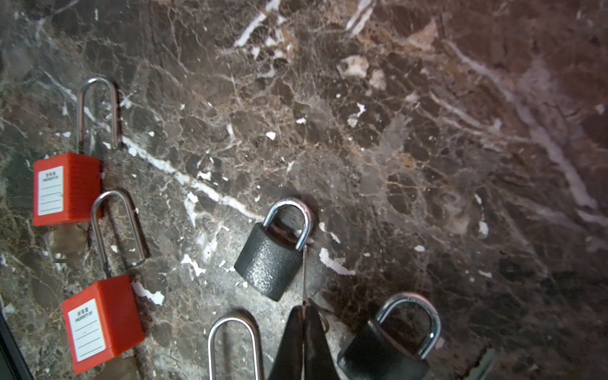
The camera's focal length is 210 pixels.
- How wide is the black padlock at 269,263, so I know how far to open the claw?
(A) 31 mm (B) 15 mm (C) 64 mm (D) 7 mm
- (A) 31 mm
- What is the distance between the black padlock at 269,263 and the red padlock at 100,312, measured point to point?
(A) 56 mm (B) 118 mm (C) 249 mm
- (B) 118 mm
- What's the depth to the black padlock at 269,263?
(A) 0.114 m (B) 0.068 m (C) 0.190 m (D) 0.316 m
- (A) 0.114 m
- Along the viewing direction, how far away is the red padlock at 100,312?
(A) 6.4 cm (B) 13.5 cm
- (B) 13.5 cm
